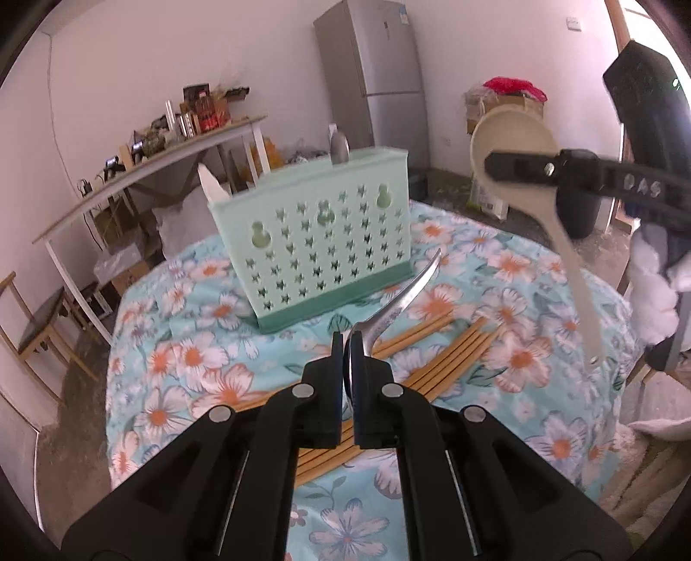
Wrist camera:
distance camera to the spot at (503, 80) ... 42in
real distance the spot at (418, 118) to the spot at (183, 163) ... 76in
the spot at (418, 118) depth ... 75in
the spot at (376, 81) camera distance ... 63in
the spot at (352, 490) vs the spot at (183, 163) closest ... The spot at (352, 490)
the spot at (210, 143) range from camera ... 32in
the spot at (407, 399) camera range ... 3in
